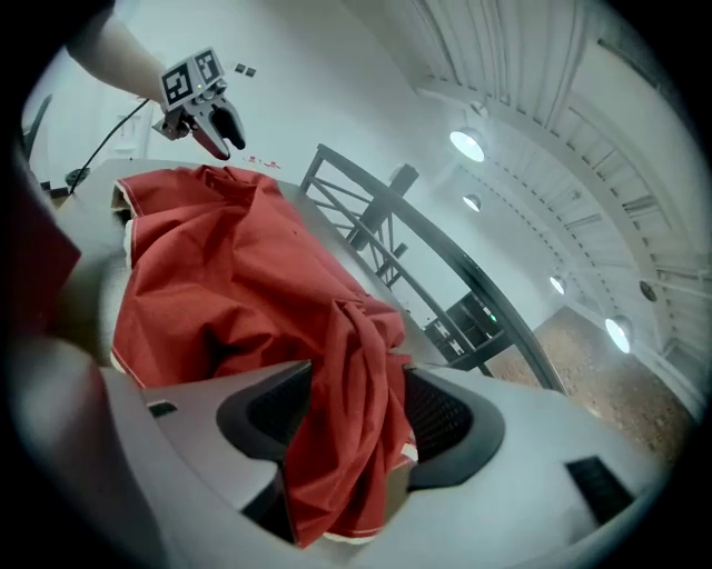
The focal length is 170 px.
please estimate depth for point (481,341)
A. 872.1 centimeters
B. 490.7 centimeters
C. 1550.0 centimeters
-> B
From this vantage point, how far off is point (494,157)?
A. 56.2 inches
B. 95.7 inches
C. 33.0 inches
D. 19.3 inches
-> B
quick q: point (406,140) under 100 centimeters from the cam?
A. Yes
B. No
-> B
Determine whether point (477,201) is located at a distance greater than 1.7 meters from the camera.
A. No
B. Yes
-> B
